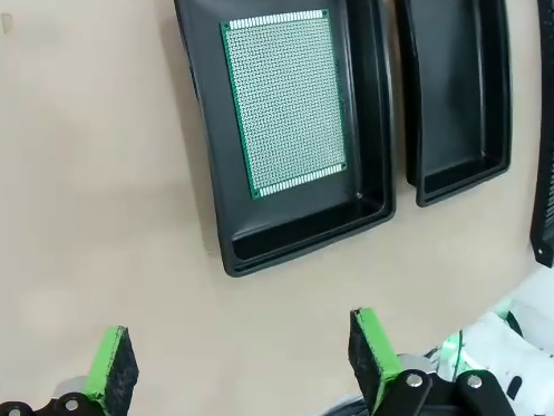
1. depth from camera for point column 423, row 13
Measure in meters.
Roughly 0.294 meters.
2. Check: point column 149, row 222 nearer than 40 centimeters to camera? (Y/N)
Y
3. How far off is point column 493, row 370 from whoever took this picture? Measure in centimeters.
Roughly 66.6 centimeters.
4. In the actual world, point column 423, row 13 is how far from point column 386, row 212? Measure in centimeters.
I'd say 16.8 centimeters.
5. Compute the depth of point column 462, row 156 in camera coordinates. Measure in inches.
Close to 14.3 inches.
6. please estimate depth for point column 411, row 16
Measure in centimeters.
Close to 25.5 centimeters.
